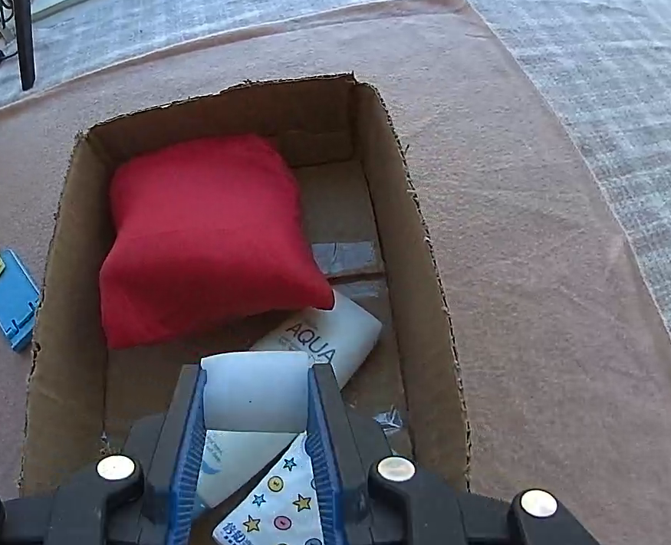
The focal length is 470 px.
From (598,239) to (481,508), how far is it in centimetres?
23.5

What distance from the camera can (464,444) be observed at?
155mm

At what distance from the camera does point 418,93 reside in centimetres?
31.8

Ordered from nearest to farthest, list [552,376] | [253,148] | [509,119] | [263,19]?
1. [552,376]
2. [253,148]
3. [509,119]
4. [263,19]

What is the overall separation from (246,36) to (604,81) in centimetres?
30.8

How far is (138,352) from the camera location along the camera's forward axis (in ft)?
0.78

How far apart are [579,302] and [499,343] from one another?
0.06 metres

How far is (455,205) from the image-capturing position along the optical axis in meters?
0.27

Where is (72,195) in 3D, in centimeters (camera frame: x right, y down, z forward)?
(-13.8, -4.1, 22.1)

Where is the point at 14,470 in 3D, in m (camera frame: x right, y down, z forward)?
(-0.179, 0.118, 0.209)

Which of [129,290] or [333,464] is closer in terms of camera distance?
[333,464]

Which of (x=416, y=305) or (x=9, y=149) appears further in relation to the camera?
(x=9, y=149)

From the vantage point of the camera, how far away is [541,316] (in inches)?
9.49

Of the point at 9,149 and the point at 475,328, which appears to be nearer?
the point at 475,328

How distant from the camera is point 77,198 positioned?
0.739 ft

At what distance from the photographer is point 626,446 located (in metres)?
0.20

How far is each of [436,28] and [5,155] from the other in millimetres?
384

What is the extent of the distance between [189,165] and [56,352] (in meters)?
0.12

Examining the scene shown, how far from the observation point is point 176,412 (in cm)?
9.5

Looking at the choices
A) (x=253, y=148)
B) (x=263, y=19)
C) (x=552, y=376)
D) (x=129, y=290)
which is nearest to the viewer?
(x=129, y=290)

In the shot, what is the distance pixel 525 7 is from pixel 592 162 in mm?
195

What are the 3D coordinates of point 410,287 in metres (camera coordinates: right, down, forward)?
(0.034, 0.007, 0.212)

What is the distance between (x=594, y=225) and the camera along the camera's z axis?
0.26 meters
